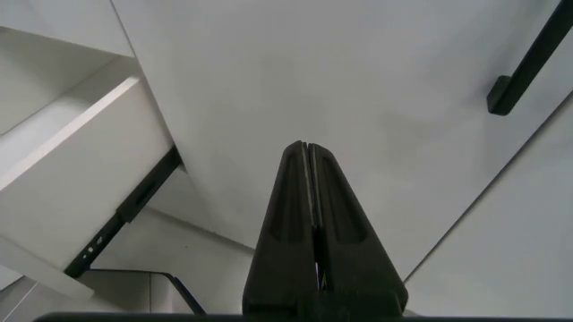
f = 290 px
<question>What's the range from the camera to pixel (564, 182), in centimetres? Tell me briefly.</question>
<answer>Estimated at 23.2 cm.</answer>
<question>The white cabinet door @ (358, 80) and pixel (246, 21): distance, in centimetres? Tell me briefly.</question>
<answer>It's about 10.0 cm.</answer>
<question>Nearer to camera: pixel (462, 230), or the white cabinet door @ (358, 80)? Tell me briefly.</question>
<answer>the white cabinet door @ (358, 80)</answer>
